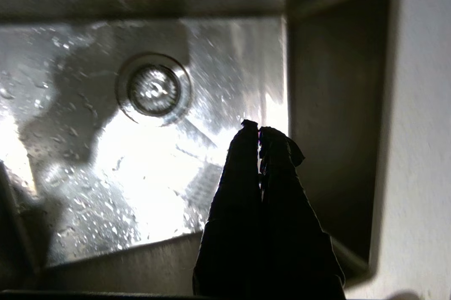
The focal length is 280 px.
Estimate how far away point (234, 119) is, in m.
0.489
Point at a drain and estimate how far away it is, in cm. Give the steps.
Location: (153, 81)
Edge pixels: (116, 90), (190, 90)
Span in the image = 190 - 116 = 74 px
Physical span ≈ 11.2 cm
Distance from the camera = focal length × physical span / span in the image = 280 × 11.2 / 74 = 42.4 cm
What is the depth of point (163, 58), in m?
0.422
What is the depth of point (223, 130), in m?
0.489
